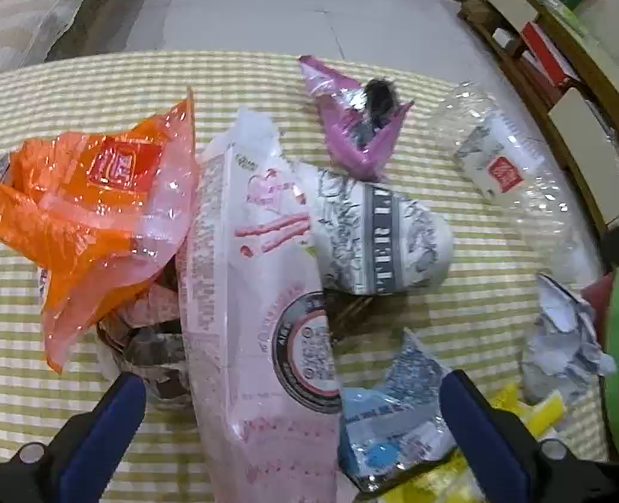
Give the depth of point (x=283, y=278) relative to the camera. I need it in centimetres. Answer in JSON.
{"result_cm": 12.4}

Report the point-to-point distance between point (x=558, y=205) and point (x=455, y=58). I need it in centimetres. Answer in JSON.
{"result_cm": 136.1}

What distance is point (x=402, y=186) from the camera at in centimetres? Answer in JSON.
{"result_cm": 25.1}

